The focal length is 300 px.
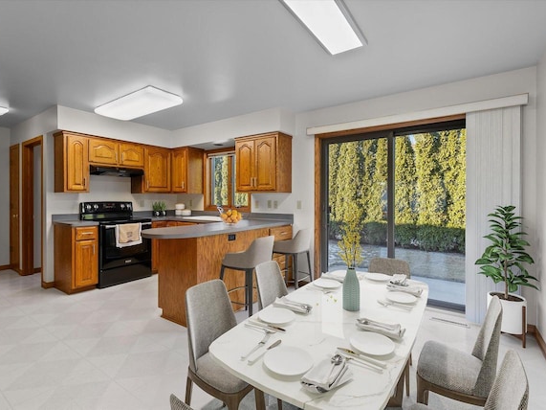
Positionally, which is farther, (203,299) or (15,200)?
(15,200)

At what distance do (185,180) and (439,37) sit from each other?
4.18m

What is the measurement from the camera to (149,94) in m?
3.26

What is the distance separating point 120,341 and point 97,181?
304 centimetres

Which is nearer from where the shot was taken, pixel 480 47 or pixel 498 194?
pixel 480 47

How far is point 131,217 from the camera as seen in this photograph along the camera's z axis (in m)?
4.93

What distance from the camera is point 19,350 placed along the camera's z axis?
2.48 m

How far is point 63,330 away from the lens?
286 centimetres

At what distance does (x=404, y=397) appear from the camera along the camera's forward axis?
1.92 m

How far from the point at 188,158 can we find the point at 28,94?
7.44 ft

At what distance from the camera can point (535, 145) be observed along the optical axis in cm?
276

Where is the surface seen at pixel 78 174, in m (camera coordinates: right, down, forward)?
(-2.69, -0.42, 4.13)

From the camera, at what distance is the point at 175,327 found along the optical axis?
2.93 meters

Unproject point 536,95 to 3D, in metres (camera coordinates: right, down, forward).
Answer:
(2.46, -1.02, 2.74)

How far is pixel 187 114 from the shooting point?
4355 mm

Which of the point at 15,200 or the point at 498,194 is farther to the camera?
the point at 15,200

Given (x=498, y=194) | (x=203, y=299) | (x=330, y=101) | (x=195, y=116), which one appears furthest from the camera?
(x=195, y=116)

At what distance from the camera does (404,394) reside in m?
1.96

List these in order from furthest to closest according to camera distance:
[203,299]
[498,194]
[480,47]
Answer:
[498,194], [480,47], [203,299]

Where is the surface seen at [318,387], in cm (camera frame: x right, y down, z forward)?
(14, 56, 91)

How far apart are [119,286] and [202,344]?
10.5 feet

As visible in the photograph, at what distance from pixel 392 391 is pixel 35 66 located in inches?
146

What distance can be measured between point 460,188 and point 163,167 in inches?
178
